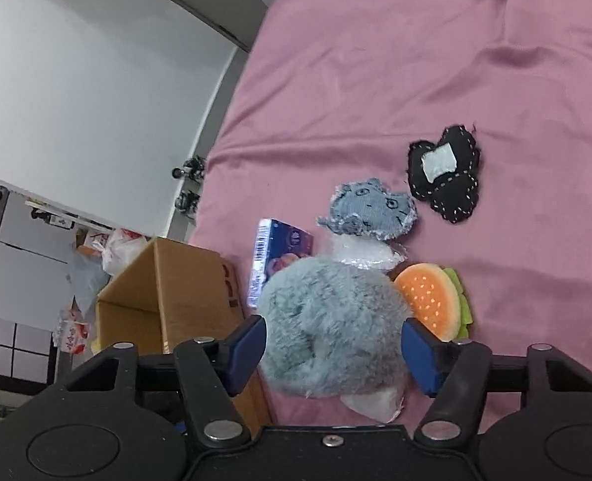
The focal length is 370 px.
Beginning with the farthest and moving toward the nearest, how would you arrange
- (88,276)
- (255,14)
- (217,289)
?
(88,276), (255,14), (217,289)

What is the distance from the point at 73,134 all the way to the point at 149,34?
478mm

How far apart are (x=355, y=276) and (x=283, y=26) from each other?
1.338 feet

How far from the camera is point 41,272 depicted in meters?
1.93

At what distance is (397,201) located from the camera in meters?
0.24

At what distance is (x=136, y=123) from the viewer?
121.2 centimetres

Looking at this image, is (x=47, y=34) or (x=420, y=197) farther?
(x=47, y=34)

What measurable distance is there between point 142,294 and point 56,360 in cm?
272.4

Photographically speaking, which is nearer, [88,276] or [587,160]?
[587,160]

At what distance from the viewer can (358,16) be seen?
344 millimetres

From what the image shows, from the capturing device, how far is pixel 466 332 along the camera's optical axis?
0.624 feet

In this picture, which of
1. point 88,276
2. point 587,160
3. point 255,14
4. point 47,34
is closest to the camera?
point 587,160

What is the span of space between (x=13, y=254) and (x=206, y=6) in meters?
1.78

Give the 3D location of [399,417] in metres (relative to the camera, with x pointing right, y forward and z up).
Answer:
(0.064, 0.213, -0.115)

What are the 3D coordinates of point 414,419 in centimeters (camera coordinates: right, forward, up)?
(7.2, 20.6, -11.4)

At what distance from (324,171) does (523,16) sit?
21.4 cm

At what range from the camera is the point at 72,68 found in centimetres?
100.2

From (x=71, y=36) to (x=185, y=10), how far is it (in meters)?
0.49

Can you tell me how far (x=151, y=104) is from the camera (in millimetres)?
1242

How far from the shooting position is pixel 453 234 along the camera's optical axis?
0.22m

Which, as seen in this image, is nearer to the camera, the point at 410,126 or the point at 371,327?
the point at 371,327

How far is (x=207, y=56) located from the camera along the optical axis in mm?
1367

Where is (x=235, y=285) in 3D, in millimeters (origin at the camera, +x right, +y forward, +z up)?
(-59, 355, -43)
